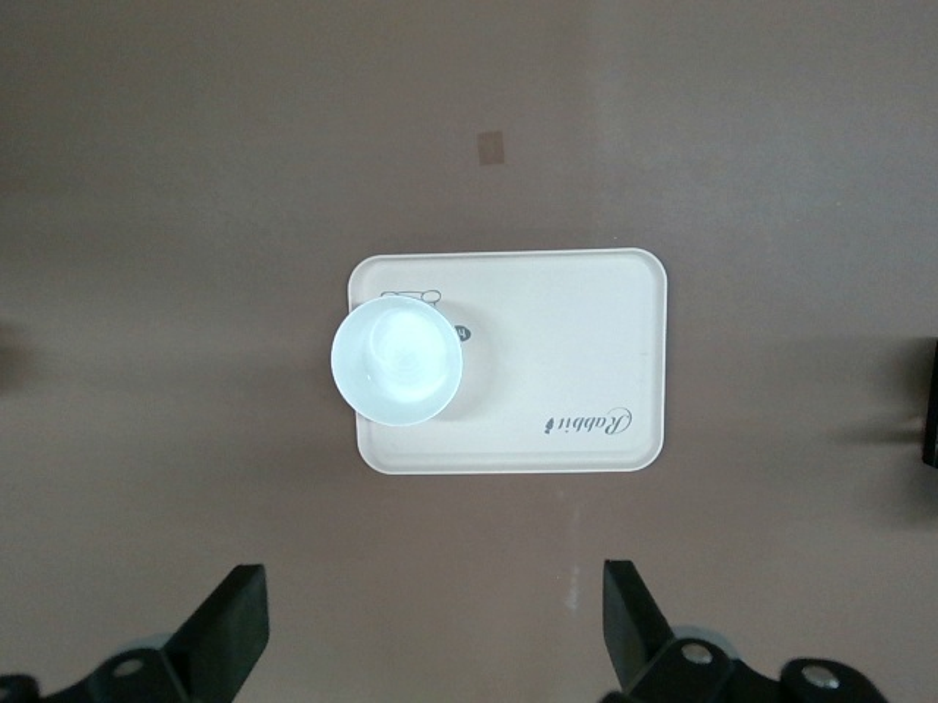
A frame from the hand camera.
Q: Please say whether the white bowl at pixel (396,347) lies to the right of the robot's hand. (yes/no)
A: no
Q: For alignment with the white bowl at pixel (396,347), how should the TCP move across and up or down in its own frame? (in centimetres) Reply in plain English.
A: The in-plane displacement from the gripper axis to the white bowl at pixel (396,347) amounts to 6.5 centimetres to the left and 3.8 centimetres up.
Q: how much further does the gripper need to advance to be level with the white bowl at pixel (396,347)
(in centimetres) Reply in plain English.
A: Along where the gripper points, the separation between its tips and the white bowl at pixel (396,347) is 38.9 centimetres.
